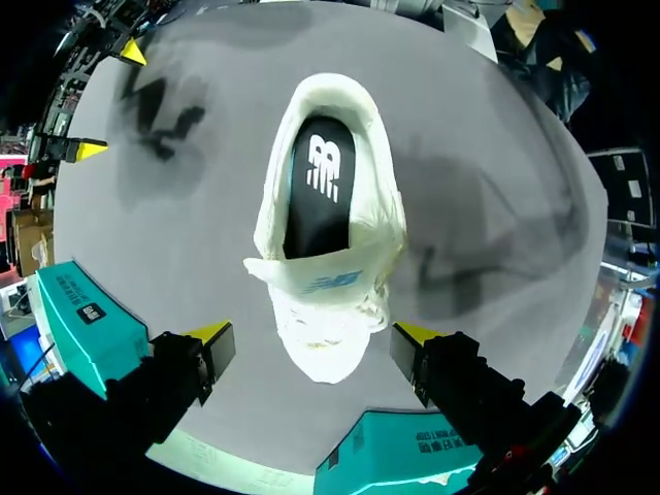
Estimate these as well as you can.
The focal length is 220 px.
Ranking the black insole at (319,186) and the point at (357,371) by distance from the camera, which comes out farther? the point at (357,371)
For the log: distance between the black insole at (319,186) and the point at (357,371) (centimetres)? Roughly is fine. about 24 cm
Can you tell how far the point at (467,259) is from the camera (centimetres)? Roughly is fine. about 23 cm
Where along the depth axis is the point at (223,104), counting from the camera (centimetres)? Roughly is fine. about 22 cm
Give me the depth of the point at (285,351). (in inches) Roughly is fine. about 10 in
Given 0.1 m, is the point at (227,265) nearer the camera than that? no
